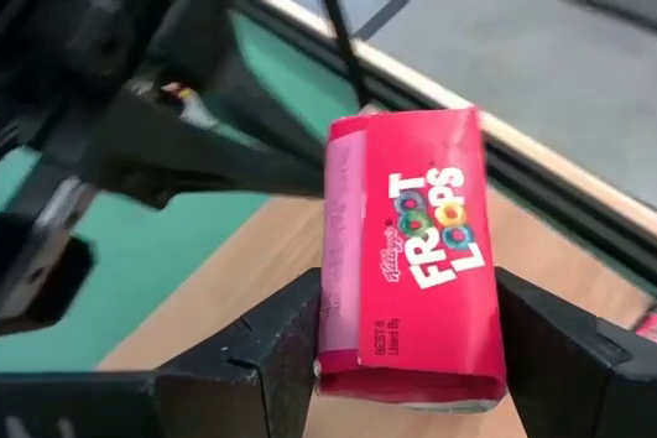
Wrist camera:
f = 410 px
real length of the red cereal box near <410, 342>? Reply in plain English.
My estimate is 0.073 m.
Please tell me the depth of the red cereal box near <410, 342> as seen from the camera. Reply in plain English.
Close to 0.083 m.
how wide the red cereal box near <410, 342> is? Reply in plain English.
Close to 0.039 m.
